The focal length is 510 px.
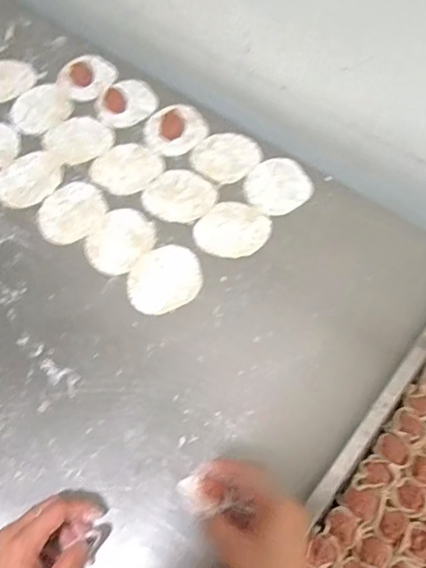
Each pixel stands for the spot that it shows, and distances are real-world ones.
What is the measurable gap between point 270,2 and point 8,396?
0.537m

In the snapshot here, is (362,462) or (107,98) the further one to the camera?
(107,98)

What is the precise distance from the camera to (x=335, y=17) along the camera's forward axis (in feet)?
1.928

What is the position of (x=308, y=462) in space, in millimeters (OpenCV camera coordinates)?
(94, 176, 501)

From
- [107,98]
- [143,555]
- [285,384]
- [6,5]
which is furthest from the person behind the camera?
[6,5]

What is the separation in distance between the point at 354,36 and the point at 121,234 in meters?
0.348

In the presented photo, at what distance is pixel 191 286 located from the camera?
23.12 inches

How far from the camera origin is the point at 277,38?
24.73 inches

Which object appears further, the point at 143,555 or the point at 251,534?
the point at 143,555

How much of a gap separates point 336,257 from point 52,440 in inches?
14.71

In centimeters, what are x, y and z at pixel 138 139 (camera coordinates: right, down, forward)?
(-10.1, -19.3, 69.2)

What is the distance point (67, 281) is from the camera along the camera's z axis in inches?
23.16

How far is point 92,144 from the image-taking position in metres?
0.685

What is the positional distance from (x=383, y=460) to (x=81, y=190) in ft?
1.533

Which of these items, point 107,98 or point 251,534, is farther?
point 107,98

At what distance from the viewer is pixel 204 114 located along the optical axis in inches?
27.76

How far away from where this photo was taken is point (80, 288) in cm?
58.5

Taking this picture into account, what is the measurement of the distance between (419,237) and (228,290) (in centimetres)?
23.5

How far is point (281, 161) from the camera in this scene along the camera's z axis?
67.4 centimetres

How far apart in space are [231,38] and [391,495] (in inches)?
22.19

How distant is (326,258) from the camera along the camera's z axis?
0.606 m

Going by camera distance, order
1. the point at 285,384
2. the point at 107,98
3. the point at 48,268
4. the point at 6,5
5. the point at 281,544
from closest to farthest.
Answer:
the point at 281,544, the point at 285,384, the point at 48,268, the point at 107,98, the point at 6,5

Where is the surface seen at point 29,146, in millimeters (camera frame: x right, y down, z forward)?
(-244, -183, 682)
